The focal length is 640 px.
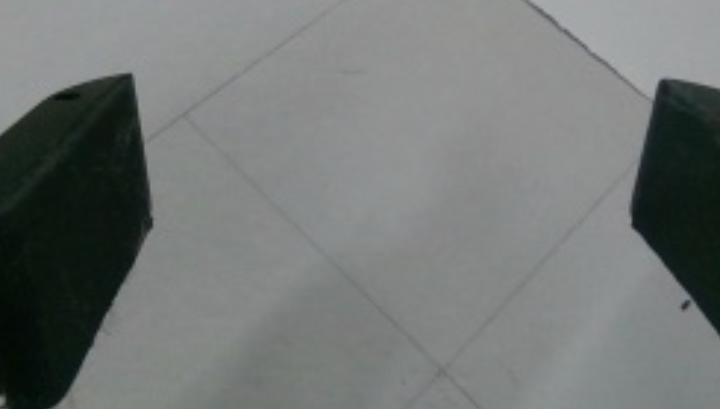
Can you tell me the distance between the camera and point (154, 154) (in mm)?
161

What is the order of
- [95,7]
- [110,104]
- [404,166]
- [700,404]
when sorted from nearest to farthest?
1. [110,104]
2. [700,404]
3. [404,166]
4. [95,7]

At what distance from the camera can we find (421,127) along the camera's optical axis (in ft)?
0.545

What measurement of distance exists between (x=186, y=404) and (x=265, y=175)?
0.056m

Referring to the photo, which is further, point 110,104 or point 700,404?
point 700,404

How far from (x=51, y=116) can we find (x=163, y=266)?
6.8cm

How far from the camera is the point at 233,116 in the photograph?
0.167 m

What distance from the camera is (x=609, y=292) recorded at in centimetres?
14.6

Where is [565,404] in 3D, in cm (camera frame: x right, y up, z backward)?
(4.3, -4.1, -13.5)

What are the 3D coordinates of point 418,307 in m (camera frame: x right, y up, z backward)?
(0.013, -0.023, -0.144)

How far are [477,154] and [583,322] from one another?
0.156 ft

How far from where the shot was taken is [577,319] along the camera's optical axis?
5.66 inches

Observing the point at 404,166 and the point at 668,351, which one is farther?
the point at 404,166

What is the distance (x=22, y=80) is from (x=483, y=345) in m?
0.139

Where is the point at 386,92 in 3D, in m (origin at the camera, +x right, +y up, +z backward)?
(0.007, 0.030, -0.171)

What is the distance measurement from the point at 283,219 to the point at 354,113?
0.035 metres

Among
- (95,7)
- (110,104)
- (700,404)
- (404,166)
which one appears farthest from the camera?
(95,7)

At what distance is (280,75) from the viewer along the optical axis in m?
0.174

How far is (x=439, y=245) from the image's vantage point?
15.1 cm

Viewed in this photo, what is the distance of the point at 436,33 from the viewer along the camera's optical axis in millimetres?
181

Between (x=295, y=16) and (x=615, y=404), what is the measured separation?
130 millimetres

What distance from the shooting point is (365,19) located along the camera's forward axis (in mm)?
183

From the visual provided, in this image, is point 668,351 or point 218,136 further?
point 218,136
